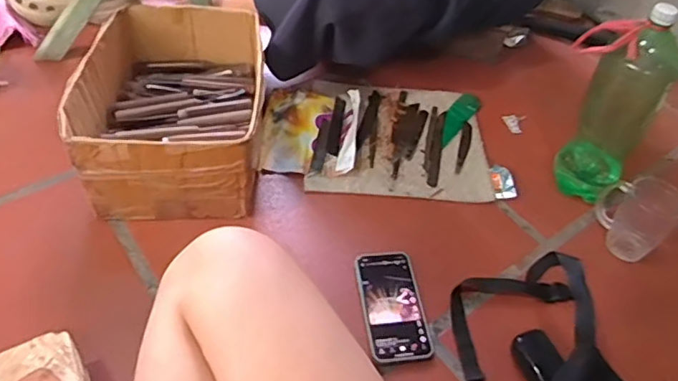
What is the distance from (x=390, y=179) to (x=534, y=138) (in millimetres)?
318

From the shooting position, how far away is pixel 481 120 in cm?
105.5

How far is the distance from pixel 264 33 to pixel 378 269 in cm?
49.2

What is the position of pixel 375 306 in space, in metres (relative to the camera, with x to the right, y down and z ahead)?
(0.049, 0.154, 0.754)

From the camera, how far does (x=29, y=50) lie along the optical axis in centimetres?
107.0

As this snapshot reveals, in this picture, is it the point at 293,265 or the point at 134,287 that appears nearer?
the point at 293,265

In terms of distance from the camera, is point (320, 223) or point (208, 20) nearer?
point (320, 223)

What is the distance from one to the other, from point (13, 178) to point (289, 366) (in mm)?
600

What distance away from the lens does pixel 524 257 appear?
33.57 inches

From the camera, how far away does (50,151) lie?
2.942 ft

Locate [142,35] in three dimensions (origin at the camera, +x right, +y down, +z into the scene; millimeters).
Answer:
(-344, -272, 983)

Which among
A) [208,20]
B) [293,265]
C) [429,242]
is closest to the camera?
[293,265]

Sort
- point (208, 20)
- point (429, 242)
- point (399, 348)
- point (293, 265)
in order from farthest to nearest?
point (208, 20), point (429, 242), point (399, 348), point (293, 265)

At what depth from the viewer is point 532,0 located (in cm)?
107.1

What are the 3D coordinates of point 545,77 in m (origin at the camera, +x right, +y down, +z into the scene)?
(0.458, -0.252, 1.207)

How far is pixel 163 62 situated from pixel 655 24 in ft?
2.608

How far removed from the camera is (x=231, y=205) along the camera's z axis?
84.8cm

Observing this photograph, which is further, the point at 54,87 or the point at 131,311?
the point at 54,87

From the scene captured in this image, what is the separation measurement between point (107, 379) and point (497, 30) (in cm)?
91.2

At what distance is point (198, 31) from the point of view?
97.3 cm

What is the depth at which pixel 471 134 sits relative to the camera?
1.023 m

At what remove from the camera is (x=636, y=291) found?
83.7 centimetres

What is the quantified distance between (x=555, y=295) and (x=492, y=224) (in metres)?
0.147
